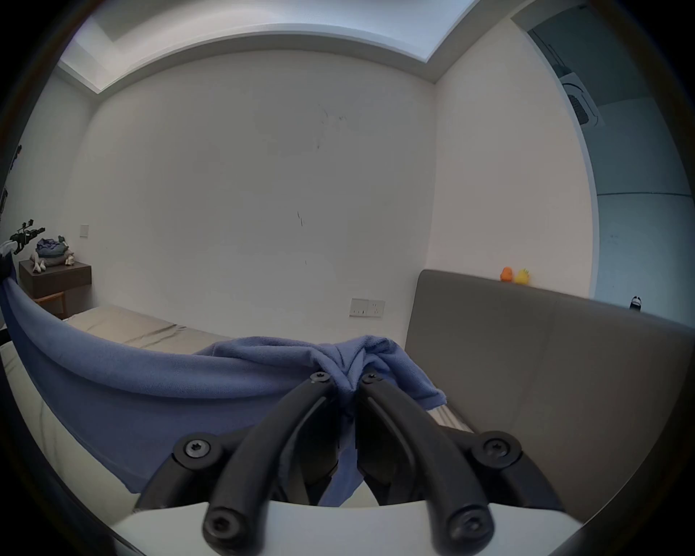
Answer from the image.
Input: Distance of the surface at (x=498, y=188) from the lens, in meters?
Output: The surface at (x=498, y=188) sits about 0.57 m away.
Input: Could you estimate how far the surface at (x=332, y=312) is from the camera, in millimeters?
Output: The surface at (x=332, y=312) sits about 982 mm away.
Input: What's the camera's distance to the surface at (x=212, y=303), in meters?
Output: Approximately 0.88 m.
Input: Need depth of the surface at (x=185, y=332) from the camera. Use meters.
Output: Estimated at 0.83 m.
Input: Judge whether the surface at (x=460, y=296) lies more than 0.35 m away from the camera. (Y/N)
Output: Y
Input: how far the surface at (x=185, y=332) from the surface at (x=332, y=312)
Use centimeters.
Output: Just about 80 cm.
